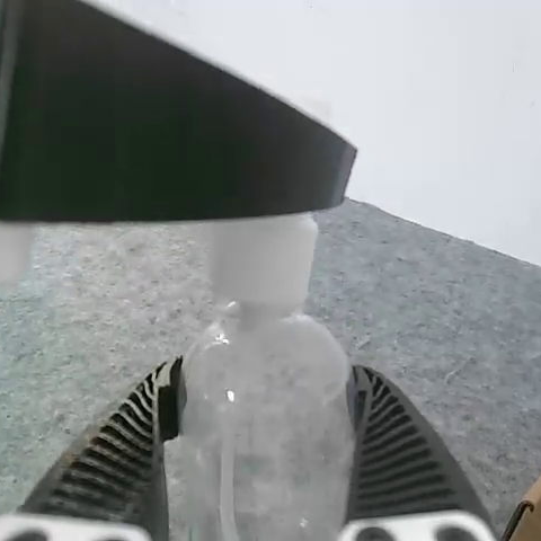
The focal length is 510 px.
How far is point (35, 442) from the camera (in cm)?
29.3
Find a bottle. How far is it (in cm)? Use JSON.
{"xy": [268, 436], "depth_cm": 11.8}
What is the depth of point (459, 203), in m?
0.489
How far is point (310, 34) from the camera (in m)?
0.505
